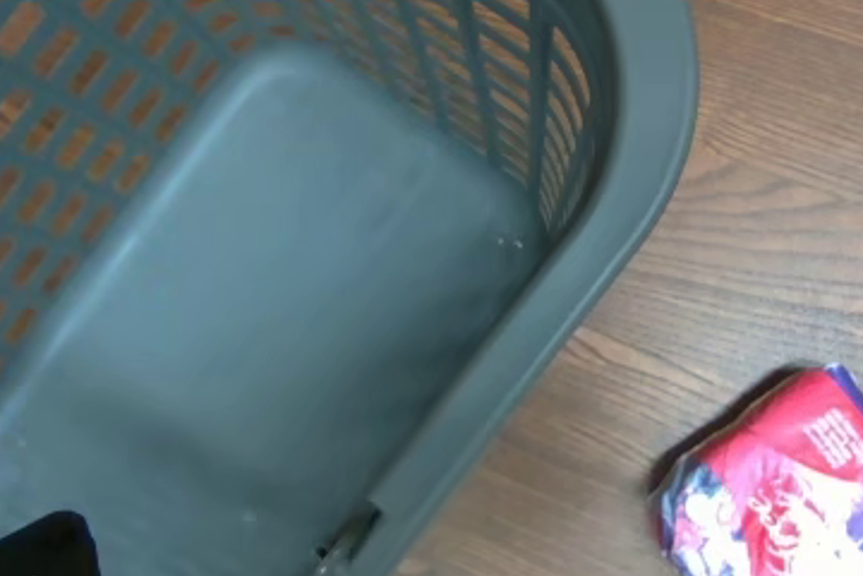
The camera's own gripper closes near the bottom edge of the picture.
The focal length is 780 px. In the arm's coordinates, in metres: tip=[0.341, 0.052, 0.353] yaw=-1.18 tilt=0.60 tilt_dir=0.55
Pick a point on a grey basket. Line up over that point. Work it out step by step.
Grey basket: pixel (207, 123)
Spot straight below the gripper: (552, 425)
Error right in the image: about -0.208 m
Error up in the image: about 0.177 m
Image right, in the arm's axes = (cos(yaw), sin(yaw)) = (cos(-1.18), sin(-1.18)) = (0.381, -0.925)
Image up, in the arm's axes = (-sin(yaw), cos(yaw)) = (0.925, 0.381)
Move = error right * image right + error up * image up = -0.208 * (0.381, -0.925) + 0.177 * (0.925, 0.381) = (0.084, 0.260) m
Target = tip + move = (0.341, 0.052) + (0.084, 0.260) = (0.425, 0.312) m
Length of the move = sqrt(0.084^2 + 0.260^2) = 0.273 m
Lined up to begin with (within 0.02 m)? 0.273 >= 0.02, so no
